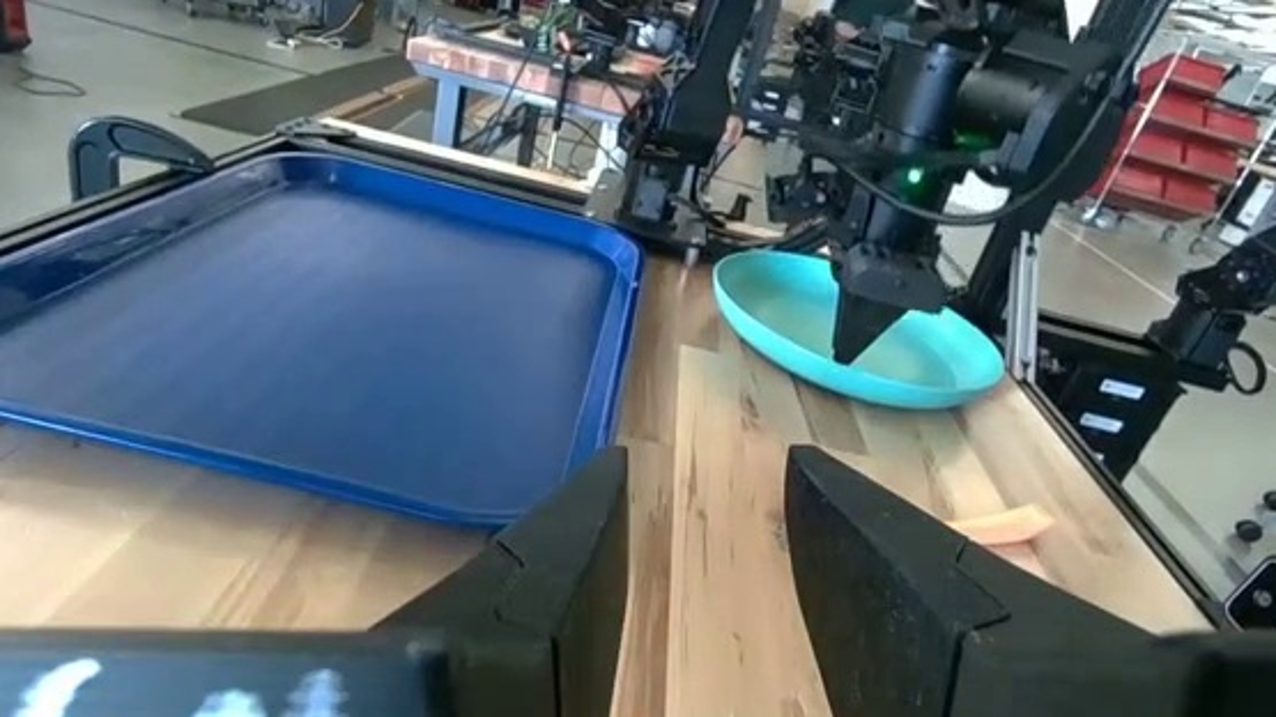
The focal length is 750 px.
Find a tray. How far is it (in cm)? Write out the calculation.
Location: (334, 327)
Edges: (19, 250), (620, 393)
Size in pixels = sqrt((620 - 19)^2 + (393 - 250)^2) = 618 px
Actual size: about 35.7 cm
Distance = focal length * actual size / size in pixels = 750 * 35.7 / 618 = 43.3 cm
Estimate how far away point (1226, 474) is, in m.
2.846
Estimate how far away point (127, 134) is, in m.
0.583
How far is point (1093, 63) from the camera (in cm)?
34.9
